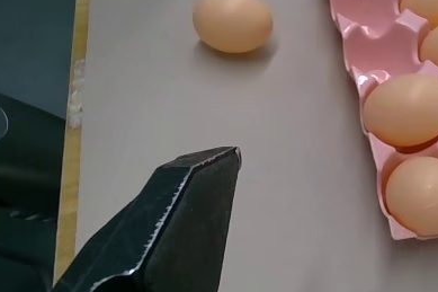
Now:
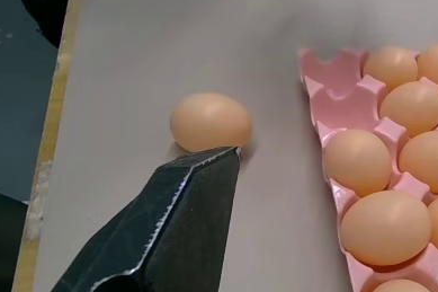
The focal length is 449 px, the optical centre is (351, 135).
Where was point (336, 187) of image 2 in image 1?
[358, 75]
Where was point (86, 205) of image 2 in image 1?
[120, 99]
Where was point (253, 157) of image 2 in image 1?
[275, 54]
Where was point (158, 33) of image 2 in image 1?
out of view
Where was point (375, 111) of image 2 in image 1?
[396, 4]
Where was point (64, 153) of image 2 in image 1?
[95, 52]
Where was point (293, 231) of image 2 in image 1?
[317, 121]
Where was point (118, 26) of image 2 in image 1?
out of view
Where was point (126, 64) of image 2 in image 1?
out of view
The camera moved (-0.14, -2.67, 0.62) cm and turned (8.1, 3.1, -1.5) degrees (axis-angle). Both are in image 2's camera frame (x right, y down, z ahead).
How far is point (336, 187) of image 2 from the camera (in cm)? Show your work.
In image 1: (358, 75)
Lens distortion: small
Corrected for the turn = (358, 75) rotated by (-8.1, -3.1, 1.5) degrees = (334, 139)
Parallax in y = 139 - 187 = -48 px
Pixels from centre = 139 - 135 = 4 px
Depth = (focal length × move down - pixels from centre × move ahead) / parallax = (449 × (-2.67) - 4 × 0.62) / (-48) = (-1198.83 - 2.48) / (-48) = -1201.31 / (-48) = 25.0 cm
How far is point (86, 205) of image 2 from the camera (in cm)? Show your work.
In image 1: (120, 99)
Lens distortion: too large to triangulate
Depth by eye ≈ 23.5 cm
